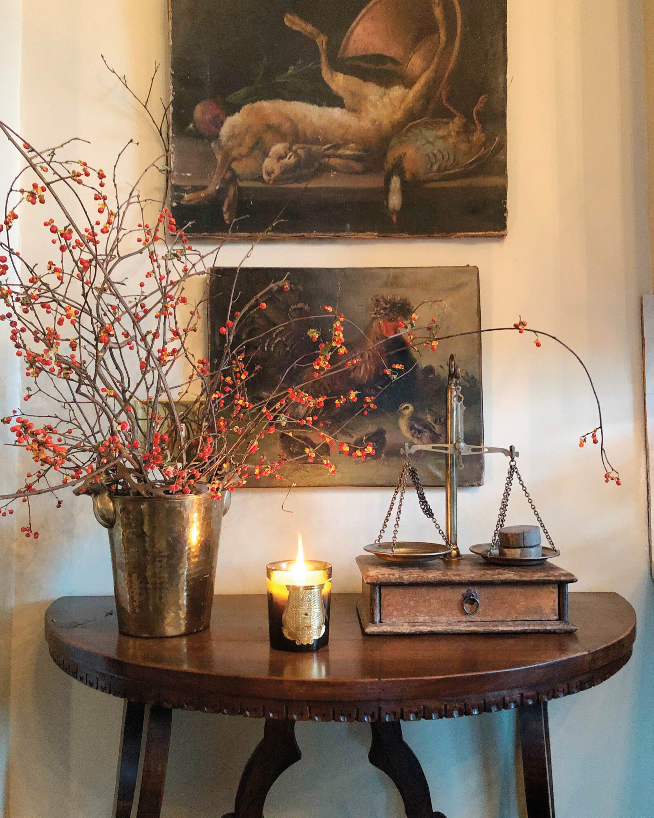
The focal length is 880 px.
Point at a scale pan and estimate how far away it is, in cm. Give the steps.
Pixel: (407, 551)
Endpoints: (364, 550), (449, 551)
Apparent size = sqrt((449 - 364)^2 + (551 - 550)^2) = 85 px
True size ≈ 11.9 cm
Depth = focal length * true size / apparent size = 880 * 11.9 / 85 = 123.2 cm
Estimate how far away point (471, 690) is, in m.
1.030
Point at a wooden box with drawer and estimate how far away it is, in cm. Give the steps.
Pixel: (462, 597)
Endpoints: (361, 595), (565, 598)
Apparent size = sqrt((565 - 361)^2 + (598 - 595)^2) = 204 px
True size ≈ 27.4 cm
Depth = focal length * true size / apparent size = 880 * 27.4 / 204 = 118.2 cm
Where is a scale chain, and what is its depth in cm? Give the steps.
Pixel: (400, 500)
Endpoints: (392, 552), (408, 459)
Apparent size = sqrt((408 - 392)^2 + (552 - 459)^2) = 94 px
True size ≈ 13.5 cm
Depth = focal length * true size / apparent size = 880 * 13.5 / 94 = 126.4 cm
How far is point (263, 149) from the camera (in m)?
1.473
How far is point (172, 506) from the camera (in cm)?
115.4
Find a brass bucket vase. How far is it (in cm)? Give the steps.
Pixel: (162, 560)
Endpoints: (160, 498), (165, 635)
Apparent size = sqrt((165 - 160)^2 + (635 - 498)^2) = 137 px
True size ≈ 18.1 cm
Depth = focal length * true size / apparent size = 880 * 18.1 / 137 = 116.3 cm
